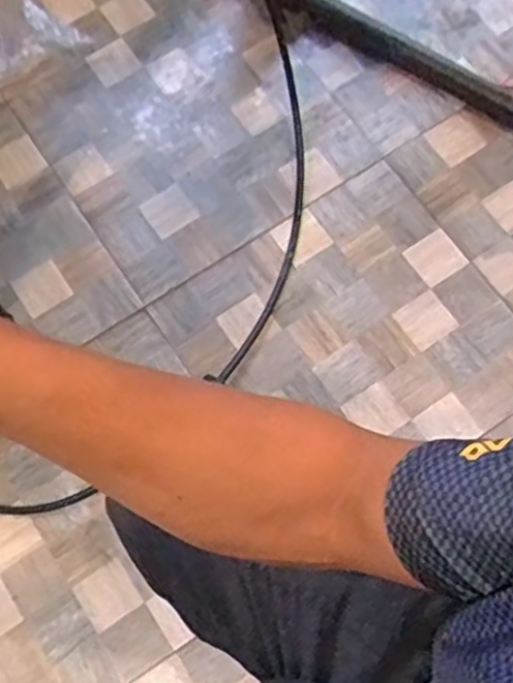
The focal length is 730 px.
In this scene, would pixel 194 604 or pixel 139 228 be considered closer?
pixel 194 604

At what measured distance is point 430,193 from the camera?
1.041 metres

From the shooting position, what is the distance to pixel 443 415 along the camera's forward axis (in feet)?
3.025

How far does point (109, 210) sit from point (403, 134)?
438mm

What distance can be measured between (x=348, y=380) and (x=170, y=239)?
32.0cm

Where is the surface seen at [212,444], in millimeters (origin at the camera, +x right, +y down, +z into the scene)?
(-20, 47, 326)

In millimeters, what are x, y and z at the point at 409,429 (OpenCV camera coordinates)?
(196, 113, 926)

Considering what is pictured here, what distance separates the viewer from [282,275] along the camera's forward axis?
3.325ft

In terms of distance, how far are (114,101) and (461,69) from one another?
517 millimetres

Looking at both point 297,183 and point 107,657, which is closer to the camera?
point 107,657

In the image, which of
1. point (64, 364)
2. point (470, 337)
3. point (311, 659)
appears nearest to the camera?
point (64, 364)

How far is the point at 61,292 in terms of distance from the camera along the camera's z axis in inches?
40.33

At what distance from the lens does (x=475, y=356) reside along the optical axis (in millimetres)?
952

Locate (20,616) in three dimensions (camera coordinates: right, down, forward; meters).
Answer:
(-0.286, 0.334, 0.878)

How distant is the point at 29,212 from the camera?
3.513 feet

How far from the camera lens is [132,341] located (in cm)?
98.9

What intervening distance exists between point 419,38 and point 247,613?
91.2 cm

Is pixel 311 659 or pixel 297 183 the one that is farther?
pixel 297 183

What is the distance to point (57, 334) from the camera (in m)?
1.003

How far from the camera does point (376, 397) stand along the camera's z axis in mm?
937

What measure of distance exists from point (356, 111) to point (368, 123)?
0.026 metres

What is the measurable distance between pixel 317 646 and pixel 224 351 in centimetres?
49.1

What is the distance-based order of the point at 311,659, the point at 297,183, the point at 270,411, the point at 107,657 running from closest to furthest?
1. the point at 270,411
2. the point at 311,659
3. the point at 107,657
4. the point at 297,183
